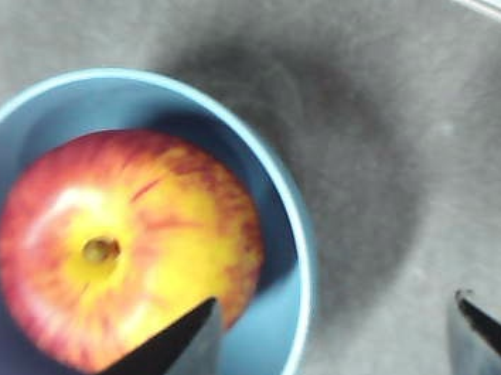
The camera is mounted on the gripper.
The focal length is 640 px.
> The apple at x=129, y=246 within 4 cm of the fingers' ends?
nope
